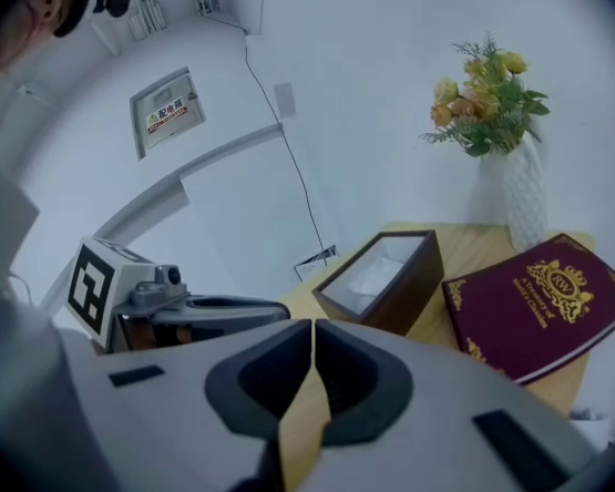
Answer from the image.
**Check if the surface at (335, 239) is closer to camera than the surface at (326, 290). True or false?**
False

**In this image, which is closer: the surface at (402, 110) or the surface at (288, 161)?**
The surface at (402, 110) is nearer the lens.

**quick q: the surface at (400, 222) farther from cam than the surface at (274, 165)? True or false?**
False

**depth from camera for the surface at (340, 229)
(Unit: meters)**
Somewhere near 1.055 m.

